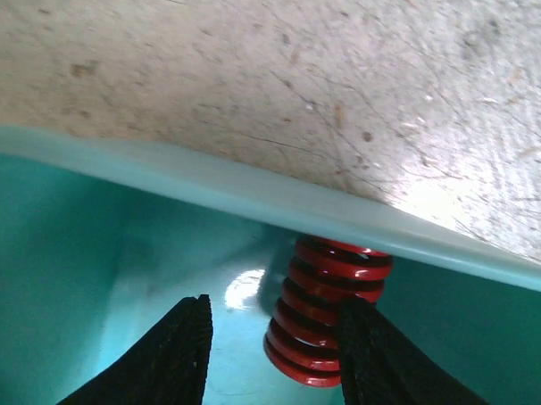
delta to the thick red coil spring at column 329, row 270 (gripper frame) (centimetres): right by 1.4; up by 1.1; forward by 0.6
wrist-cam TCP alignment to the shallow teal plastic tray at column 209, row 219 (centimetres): left by 2.3; up by 1.4
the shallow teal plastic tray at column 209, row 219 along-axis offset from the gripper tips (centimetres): 3.0
